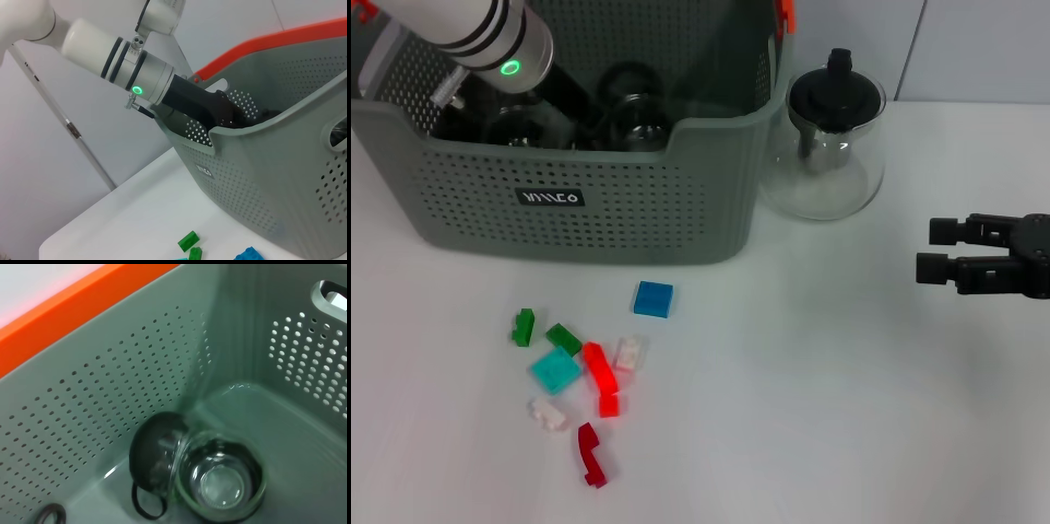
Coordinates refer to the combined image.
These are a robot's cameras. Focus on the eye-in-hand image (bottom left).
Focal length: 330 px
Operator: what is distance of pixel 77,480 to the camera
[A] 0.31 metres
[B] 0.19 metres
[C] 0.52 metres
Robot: A
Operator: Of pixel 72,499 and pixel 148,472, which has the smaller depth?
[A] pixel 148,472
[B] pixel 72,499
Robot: A
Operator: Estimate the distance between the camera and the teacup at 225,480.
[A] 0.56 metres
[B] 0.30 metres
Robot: B
